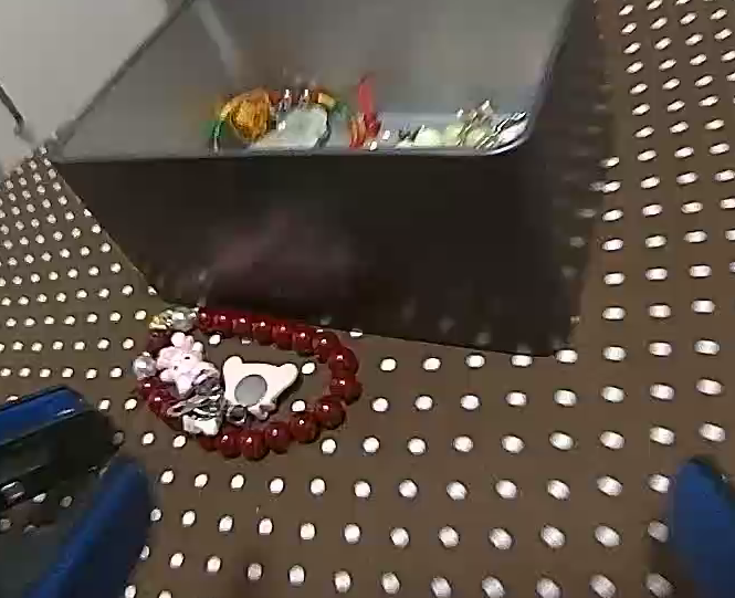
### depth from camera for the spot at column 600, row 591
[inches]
5.0 in

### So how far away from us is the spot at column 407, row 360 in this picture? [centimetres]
18.1 cm

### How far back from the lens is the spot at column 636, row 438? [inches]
5.7 in

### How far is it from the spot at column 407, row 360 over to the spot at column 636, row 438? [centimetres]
6.4 cm

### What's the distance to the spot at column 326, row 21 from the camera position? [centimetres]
21.7 cm

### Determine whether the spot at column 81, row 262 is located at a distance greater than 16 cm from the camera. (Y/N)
Y

